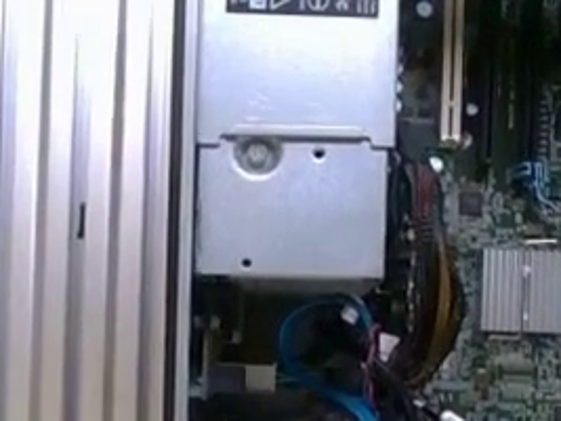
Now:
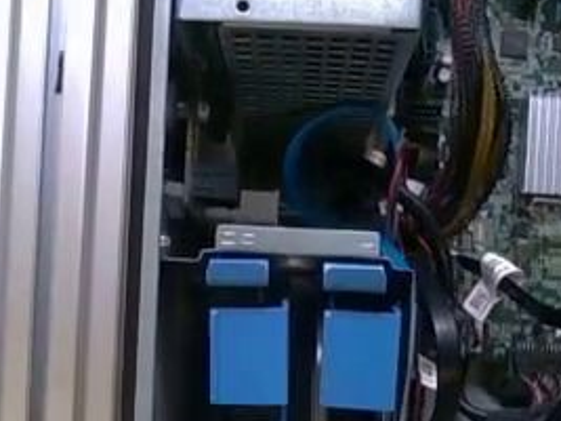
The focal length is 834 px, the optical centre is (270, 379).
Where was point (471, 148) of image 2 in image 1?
[432, 322]
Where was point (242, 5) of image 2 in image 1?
[246, 262]
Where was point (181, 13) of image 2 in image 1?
[199, 268]
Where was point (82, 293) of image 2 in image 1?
[106, 413]
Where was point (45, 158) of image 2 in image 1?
[71, 298]
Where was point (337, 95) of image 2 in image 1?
[321, 291]
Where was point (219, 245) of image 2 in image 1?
out of view
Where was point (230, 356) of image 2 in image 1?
out of view
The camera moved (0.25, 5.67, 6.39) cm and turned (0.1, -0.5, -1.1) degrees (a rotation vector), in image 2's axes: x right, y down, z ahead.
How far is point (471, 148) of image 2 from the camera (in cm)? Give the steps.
Match in image 1: (432, 322)
Lens distortion: small
With the camera's turn undone = (432, 322) rotated by (-0.1, 0.5, 1.1) degrees = (441, 327)
Shift in y = 327 - 148 = 179 px
Pixels from centre = 327 - 379 = -52 px
Depth = (focal length × move down - pixels from centre × move ahead) / shift = (834 × 5.67 - (-52) × 6.39) / 179 = (4728.78 - (-332.28)) / 179 = 5061.06 / 179 = 28.3 cm
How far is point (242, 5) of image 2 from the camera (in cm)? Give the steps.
Match in image 1: (246, 262)
Lens distortion: small
With the camera's turn undone = (246, 262) rotated by (-0.1, 0.5, 1.1) degrees = (256, 263)
Shift in y = 263 - 5 = 258 px
Pixels from centre = 263 - 379 = -116 px
Depth = (focal length × move down - pixels from centre × move ahead) / shift = (834 × 5.67 - (-116) × 6.39) / 258 = (4728.78 - (-741.24)) / 258 = 5470.02 / 258 = 21.2 cm
